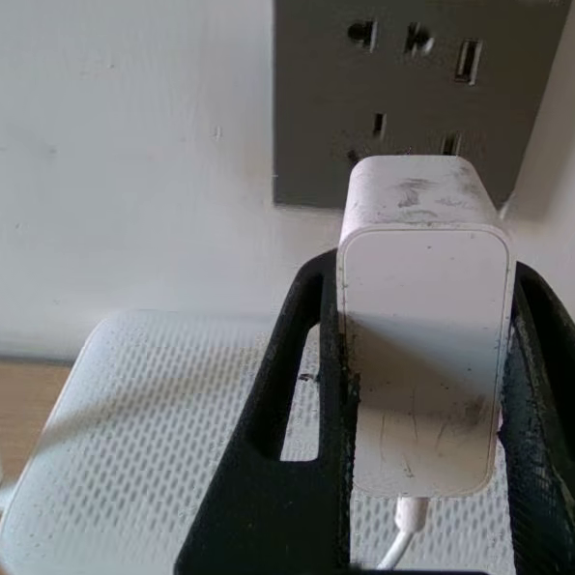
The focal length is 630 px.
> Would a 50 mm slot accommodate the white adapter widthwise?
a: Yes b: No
a: Yes
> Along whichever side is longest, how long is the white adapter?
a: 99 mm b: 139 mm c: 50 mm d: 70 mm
d: 70 mm
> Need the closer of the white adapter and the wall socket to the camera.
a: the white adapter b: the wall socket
a: the white adapter
